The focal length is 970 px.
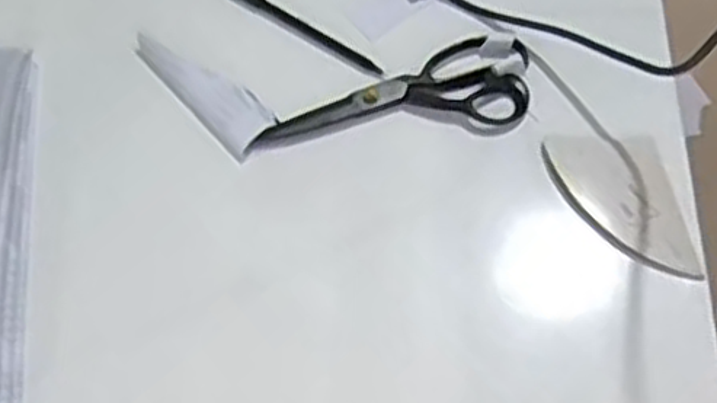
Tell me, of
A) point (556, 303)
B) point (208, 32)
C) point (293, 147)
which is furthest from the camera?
point (208, 32)

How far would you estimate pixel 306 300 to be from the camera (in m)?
0.669

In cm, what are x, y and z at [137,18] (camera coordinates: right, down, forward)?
(-18.0, -14.9, 79.2)

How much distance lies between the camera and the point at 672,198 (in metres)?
0.675

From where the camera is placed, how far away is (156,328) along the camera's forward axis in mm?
667

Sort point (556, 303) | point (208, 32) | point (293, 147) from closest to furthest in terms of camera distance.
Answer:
point (556, 303) → point (293, 147) → point (208, 32)

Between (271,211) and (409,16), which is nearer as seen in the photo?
(271,211)

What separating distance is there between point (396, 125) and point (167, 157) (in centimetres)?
17.3

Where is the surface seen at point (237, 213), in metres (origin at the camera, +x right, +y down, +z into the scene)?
(-0.087, 0.008, 0.696)

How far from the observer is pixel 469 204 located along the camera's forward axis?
26.93 inches

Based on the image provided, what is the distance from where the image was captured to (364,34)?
30.75 inches

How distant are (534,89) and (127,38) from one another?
1.071 feet

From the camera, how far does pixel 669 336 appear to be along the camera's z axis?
62.5cm

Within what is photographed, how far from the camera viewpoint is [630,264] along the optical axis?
0.651 m

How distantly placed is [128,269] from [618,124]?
37.0cm

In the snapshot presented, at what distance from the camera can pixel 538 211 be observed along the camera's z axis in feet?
2.239

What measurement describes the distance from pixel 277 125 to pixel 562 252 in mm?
228

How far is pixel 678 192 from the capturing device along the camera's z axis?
0.678m

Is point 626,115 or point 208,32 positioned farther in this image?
point 208,32

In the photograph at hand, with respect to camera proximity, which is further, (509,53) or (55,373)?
(509,53)

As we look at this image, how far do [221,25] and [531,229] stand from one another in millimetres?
305

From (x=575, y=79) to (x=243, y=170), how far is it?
25.8 cm

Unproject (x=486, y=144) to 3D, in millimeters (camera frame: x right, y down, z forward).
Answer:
(93, -41, 706)
